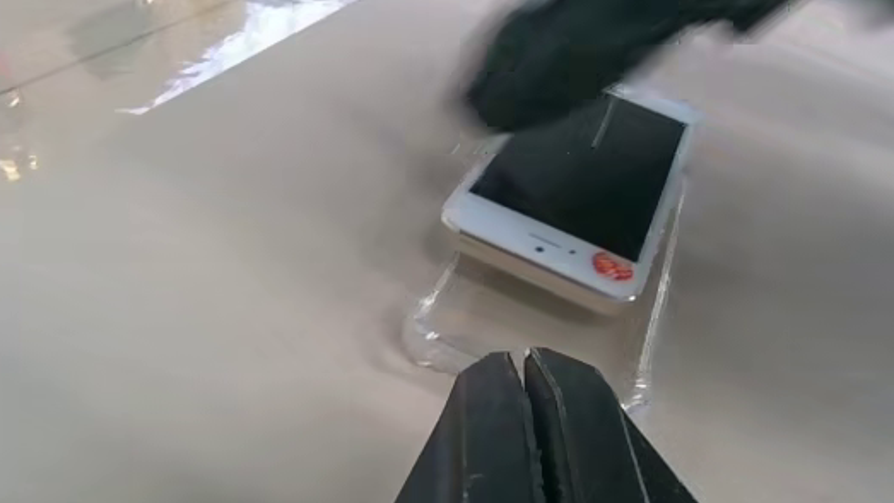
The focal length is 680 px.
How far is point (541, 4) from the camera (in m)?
0.168
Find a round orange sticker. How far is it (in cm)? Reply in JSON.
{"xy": [605, 264], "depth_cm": 18.2}
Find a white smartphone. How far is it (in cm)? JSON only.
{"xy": [568, 201], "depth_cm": 19.6}
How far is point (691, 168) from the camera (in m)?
0.257
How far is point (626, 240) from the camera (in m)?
0.190
